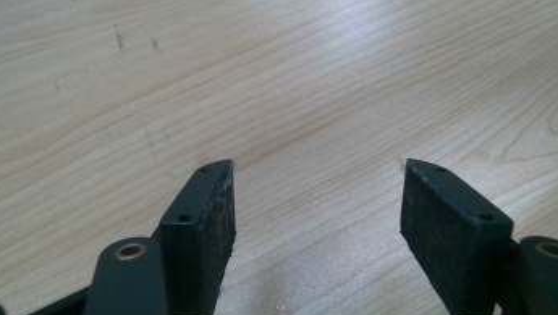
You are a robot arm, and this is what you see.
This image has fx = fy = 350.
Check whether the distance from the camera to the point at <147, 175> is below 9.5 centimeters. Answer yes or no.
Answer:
No
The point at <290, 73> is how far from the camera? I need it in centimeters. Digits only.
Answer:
19.6
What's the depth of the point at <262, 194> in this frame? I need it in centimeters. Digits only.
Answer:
15.6
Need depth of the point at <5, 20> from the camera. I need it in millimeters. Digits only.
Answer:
265
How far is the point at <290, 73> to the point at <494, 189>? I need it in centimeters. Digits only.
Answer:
11.5
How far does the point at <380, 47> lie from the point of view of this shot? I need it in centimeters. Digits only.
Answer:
19.9
